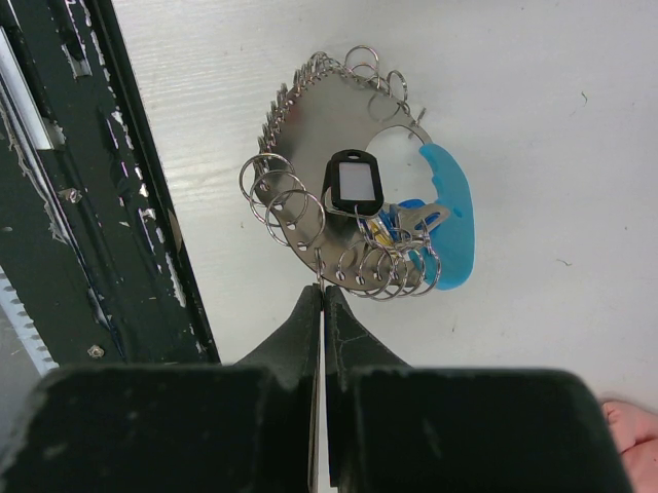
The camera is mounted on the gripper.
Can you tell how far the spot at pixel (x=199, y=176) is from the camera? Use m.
0.276 m

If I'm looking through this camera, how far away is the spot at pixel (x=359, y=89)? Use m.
0.249 m

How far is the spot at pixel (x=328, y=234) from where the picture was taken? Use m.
0.158 m

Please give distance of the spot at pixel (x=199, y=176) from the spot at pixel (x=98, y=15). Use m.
0.107 m

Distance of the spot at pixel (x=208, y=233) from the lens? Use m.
0.293 m

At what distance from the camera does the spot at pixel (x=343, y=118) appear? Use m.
0.223 m

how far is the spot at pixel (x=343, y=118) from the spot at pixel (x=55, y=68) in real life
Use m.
0.176 m

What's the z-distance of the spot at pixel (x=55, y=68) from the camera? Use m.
0.237 m

